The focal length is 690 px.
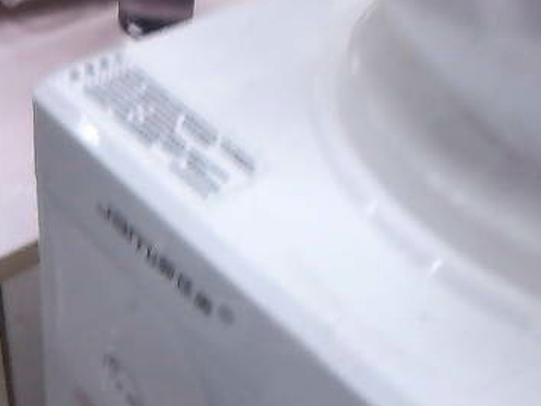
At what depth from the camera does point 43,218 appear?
28.6cm

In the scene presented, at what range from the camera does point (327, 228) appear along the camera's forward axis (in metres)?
0.221

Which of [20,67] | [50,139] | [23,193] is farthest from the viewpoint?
[20,67]

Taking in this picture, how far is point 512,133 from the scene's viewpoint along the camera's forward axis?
0.201 meters

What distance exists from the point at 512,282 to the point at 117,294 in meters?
0.141

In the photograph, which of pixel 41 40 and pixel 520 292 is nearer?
pixel 520 292

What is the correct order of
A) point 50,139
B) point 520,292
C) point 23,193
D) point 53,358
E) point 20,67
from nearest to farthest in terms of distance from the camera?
1. point 520,292
2. point 50,139
3. point 53,358
4. point 23,193
5. point 20,67

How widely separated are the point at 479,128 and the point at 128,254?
12.8 cm

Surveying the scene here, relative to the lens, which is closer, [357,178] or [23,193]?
[357,178]

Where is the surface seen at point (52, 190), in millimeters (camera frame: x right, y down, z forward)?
(-84, -5, 267)

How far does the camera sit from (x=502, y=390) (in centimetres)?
18.9

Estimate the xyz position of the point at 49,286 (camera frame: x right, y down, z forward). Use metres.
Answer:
(-0.099, 0.037, 0.308)

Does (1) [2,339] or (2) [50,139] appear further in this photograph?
(1) [2,339]

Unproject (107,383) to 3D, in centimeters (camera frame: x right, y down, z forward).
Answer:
(-7.1, 7.9, 29.9)

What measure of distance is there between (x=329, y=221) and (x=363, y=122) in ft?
0.144

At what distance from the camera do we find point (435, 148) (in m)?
0.230

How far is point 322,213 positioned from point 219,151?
0.043m

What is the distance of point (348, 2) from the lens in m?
0.332

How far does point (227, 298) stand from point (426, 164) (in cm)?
7.8

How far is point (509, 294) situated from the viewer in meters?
0.210

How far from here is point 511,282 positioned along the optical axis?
0.212m

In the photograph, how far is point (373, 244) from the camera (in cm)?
22.0

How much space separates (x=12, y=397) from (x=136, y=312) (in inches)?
14.39
